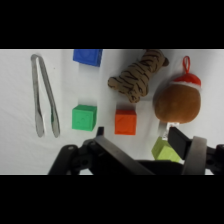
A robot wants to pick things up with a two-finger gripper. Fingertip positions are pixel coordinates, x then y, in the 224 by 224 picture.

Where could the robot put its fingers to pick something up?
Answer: [[70, 116], [101, 119]]

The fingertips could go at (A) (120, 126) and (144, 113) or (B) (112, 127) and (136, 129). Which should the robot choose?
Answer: B

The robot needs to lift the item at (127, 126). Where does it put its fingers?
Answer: [[111, 120], [138, 121]]

